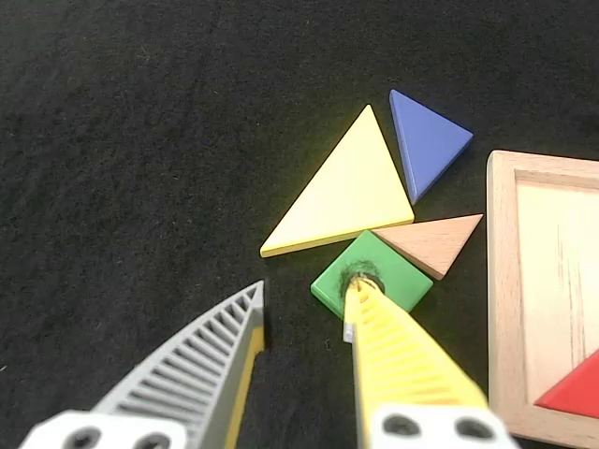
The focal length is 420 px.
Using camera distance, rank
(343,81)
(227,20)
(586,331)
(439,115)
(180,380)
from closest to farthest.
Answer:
(180,380) → (586,331) → (439,115) → (343,81) → (227,20)

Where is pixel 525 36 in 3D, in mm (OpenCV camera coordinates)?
(132, -102, 238)

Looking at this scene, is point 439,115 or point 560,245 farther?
point 439,115

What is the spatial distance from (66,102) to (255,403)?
186mm

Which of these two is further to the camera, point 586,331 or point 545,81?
point 545,81

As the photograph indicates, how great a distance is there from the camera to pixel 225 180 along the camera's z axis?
0.671 ft

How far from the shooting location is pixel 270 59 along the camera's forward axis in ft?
0.787

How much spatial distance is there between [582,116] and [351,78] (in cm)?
11.6

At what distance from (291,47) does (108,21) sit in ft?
0.376

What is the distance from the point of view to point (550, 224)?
0.601 feet

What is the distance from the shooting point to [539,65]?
8.94 inches

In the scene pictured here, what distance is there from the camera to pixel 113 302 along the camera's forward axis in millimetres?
180

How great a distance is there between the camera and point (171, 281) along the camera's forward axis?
18.2 centimetres

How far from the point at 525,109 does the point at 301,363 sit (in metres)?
0.166

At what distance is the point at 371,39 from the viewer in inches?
9.63

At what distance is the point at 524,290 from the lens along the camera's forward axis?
0.171 metres

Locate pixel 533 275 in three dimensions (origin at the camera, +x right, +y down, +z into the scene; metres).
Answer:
(0.099, 0.023, 0.174)

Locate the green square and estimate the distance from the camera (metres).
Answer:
(397,272), 0.169 metres
